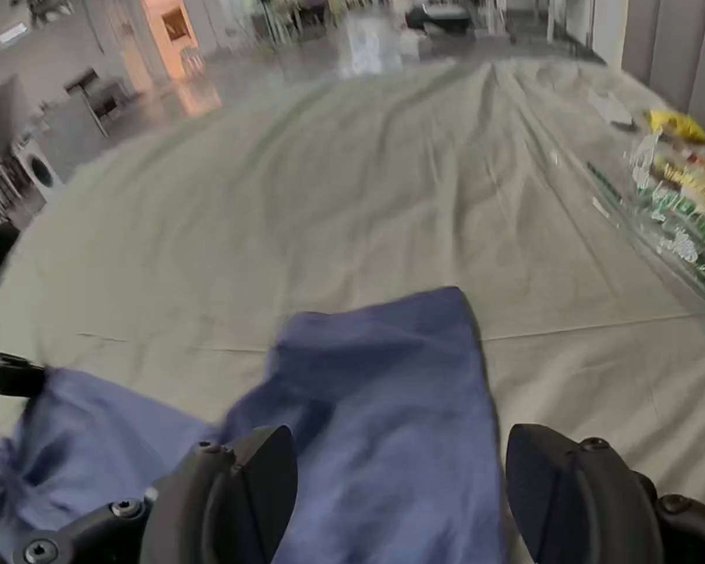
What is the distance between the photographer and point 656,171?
0.24 metres

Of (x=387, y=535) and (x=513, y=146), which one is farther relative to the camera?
(x=513, y=146)

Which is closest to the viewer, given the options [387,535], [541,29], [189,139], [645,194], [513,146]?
[387,535]

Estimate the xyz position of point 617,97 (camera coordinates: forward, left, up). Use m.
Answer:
(0.441, -0.508, 0.378)

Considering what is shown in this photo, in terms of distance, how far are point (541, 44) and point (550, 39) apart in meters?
0.19

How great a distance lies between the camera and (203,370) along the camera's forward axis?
284 mm

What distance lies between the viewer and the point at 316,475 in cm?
19.9

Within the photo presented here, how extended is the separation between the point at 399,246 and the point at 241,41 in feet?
23.92

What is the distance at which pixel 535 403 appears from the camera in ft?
0.64

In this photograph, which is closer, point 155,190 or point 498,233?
point 498,233

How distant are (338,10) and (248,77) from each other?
310.1 centimetres

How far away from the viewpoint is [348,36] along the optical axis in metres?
3.89

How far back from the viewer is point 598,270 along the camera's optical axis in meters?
0.24

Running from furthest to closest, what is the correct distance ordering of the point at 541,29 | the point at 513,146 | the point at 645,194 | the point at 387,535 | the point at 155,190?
the point at 541,29
the point at 155,190
the point at 513,146
the point at 645,194
the point at 387,535

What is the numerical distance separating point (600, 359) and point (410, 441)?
15.6 centimetres

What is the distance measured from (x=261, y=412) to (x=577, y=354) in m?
0.25

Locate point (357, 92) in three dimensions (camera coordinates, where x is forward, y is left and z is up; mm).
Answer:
(650, 1, 414)

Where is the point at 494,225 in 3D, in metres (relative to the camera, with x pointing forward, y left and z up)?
(0.307, -0.142, 0.057)

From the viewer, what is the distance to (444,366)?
0.743 feet

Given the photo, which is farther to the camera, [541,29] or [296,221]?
[541,29]

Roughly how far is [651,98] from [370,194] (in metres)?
0.65

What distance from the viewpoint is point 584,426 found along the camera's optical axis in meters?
0.17

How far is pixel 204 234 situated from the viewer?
420 mm
